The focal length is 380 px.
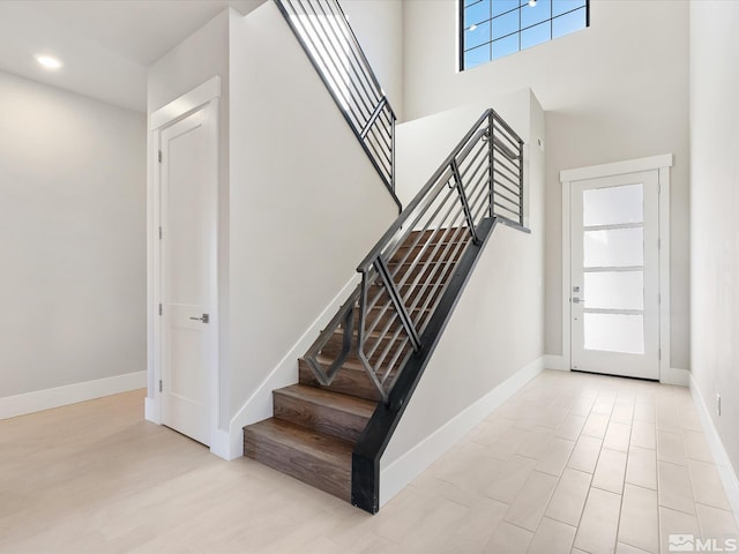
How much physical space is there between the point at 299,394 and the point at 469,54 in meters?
5.62

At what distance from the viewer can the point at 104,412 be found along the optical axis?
330cm

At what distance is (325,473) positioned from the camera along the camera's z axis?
6.66 feet

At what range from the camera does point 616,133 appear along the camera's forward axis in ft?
14.5

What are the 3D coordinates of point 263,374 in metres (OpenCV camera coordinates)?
(-0.74, 0.68, 2.63)

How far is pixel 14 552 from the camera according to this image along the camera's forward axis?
1.59 meters

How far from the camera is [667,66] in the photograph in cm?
418

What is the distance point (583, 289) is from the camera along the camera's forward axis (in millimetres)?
4645

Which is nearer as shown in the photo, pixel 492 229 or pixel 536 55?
pixel 492 229

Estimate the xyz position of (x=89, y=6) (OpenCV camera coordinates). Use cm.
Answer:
(-179, -173, 241)

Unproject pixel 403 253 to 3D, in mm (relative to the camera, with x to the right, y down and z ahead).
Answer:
(346, -241, 3828)

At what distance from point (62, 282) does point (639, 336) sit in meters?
6.07

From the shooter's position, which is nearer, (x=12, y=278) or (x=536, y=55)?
(x=12, y=278)

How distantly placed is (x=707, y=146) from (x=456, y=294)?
89.8 inches

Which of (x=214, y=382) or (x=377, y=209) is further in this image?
(x=377, y=209)

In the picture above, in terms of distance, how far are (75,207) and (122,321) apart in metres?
1.23

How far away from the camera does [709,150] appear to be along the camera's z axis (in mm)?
2768

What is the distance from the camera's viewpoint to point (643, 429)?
2848mm

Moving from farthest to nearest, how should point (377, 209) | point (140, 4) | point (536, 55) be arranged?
point (536, 55) → point (377, 209) → point (140, 4)

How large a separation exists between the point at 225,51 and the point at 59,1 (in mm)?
1068

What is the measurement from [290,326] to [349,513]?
135cm

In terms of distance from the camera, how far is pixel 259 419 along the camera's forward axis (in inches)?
101

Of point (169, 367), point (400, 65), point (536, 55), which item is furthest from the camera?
point (400, 65)
